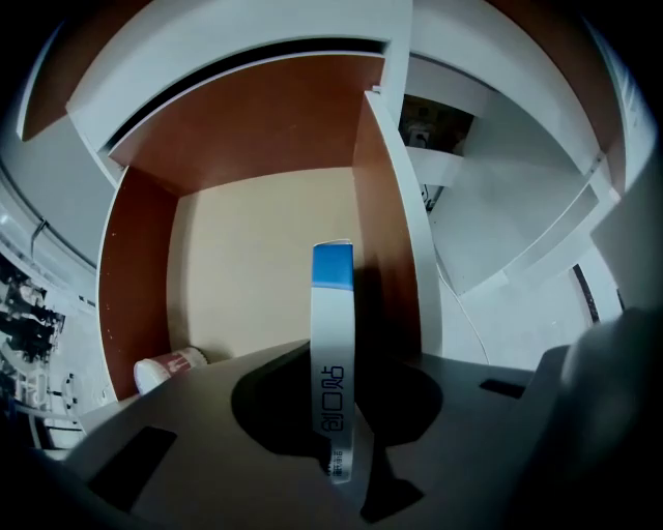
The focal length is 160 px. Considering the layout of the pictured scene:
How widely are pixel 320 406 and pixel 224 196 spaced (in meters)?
0.233

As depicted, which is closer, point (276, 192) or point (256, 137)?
point (256, 137)

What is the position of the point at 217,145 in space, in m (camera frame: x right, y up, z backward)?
(-0.120, 0.124, -0.118)

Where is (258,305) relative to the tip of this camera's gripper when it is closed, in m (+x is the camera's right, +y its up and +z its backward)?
(-0.084, 0.009, -0.041)

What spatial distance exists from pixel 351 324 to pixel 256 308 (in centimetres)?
12.0

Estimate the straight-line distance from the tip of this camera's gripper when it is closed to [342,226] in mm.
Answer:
107

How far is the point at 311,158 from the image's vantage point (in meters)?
0.158

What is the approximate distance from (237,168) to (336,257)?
0.174m

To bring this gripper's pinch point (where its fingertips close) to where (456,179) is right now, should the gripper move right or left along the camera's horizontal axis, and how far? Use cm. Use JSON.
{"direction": "right", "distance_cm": 46.7}

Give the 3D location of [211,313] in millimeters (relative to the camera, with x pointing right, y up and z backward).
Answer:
(-137, -57, -149)

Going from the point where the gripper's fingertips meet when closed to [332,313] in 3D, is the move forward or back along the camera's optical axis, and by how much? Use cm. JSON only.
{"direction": "back", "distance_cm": 3.6}

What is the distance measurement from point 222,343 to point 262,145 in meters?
0.220

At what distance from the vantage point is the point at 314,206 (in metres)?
0.166

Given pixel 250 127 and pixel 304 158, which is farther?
pixel 304 158

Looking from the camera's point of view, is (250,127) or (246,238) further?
(246,238)

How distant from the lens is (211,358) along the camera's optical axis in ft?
0.464

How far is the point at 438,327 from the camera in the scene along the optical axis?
6.5 cm

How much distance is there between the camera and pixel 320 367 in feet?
0.233

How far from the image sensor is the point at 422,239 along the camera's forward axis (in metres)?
0.071

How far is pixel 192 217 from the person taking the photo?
16.4 cm

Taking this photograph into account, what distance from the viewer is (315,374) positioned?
0.231 ft

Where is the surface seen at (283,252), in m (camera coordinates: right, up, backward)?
(-0.051, 0.012, -0.159)

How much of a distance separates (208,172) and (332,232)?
0.172m

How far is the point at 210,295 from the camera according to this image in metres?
0.152

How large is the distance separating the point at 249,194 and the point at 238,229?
46 mm
